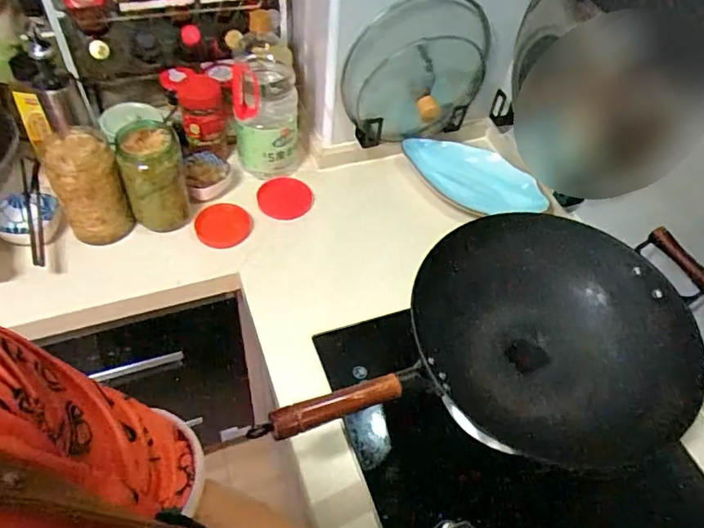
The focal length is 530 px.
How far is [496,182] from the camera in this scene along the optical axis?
992mm

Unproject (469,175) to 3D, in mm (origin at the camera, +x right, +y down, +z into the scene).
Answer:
(224, -169, 1015)

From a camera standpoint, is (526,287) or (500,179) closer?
(526,287)

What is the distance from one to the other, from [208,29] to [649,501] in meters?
1.040

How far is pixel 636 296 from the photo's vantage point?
0.740 meters

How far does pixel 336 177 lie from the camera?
1040 millimetres

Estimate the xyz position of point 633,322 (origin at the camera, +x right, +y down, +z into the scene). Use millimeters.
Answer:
(389, 81, 738)

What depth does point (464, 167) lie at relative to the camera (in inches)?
40.08

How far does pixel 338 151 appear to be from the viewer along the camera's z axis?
1.043 meters

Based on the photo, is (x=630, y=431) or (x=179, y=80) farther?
(x=179, y=80)

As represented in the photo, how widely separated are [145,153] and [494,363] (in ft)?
1.962

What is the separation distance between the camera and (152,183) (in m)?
0.824

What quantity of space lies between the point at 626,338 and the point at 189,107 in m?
0.789

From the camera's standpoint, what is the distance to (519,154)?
1.141m

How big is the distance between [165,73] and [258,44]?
0.201m

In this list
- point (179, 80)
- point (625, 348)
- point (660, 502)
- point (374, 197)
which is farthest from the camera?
point (374, 197)

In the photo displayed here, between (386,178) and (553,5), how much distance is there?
0.402 metres

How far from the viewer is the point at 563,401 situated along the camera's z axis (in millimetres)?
736

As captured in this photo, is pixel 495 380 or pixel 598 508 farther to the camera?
pixel 495 380

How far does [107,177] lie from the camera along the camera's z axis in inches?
32.08

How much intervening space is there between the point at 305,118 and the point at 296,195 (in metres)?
0.147

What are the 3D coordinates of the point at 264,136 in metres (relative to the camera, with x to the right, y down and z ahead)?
(-0.152, -0.222, 0.925)

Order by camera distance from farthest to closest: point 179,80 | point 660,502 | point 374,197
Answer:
1. point 374,197
2. point 179,80
3. point 660,502
